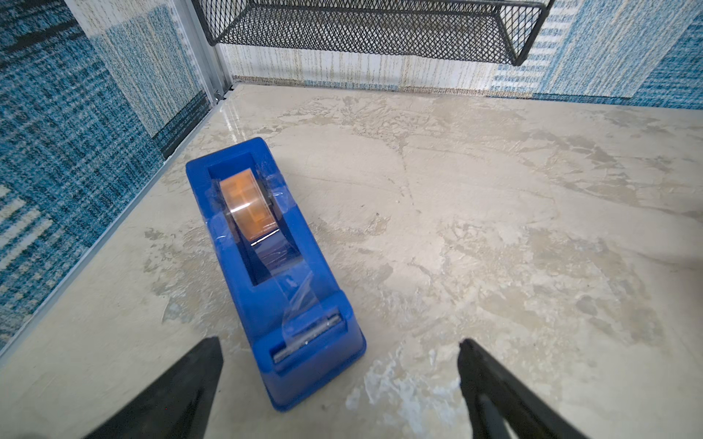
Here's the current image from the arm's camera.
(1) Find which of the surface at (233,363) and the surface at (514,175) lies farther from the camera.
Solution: surface at (514,175)
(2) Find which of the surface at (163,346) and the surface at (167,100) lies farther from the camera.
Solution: surface at (167,100)
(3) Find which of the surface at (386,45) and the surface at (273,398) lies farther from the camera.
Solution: surface at (386,45)
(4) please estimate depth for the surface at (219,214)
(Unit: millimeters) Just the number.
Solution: 156
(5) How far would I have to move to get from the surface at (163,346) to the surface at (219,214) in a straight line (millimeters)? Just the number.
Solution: 92
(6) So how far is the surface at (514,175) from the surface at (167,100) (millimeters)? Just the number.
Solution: 449
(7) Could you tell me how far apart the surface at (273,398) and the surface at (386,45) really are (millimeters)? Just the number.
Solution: 352
